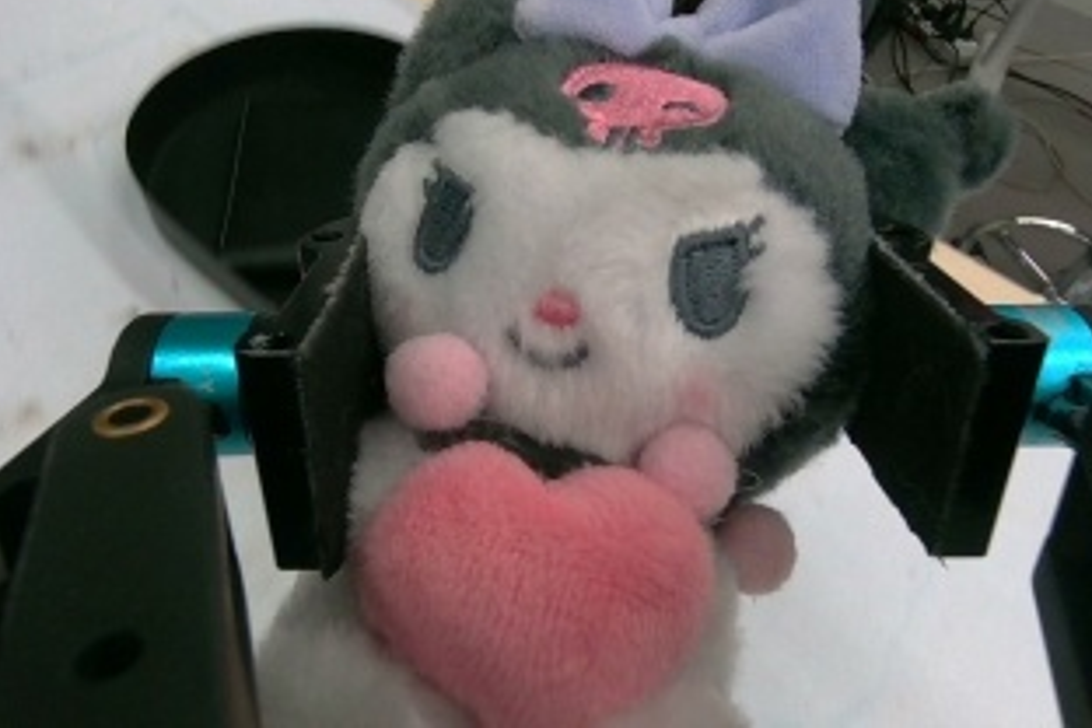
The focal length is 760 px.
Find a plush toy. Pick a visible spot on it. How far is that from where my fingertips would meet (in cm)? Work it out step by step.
Where the fingertips would meet: pixel (605, 351), depth ≈ 11.2 cm
Plush toy: pixel (642, 166), depth ≈ 8.9 cm
Forward = object depth - fingertip depth = 8.9 - 11.2 = -2.3 cm
Right of the fingertips ≈ 0.3 cm
Down from the fingertips ≈ -2.3 cm
Distance = sqrt(forward^2 + right^2 + down^2) = sqrt((-2.3)^2 + 0.3^2 + (-2.3)^2) = 3.3 cm
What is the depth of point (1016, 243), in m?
1.354
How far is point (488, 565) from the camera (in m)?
0.071
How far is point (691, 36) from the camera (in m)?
0.102
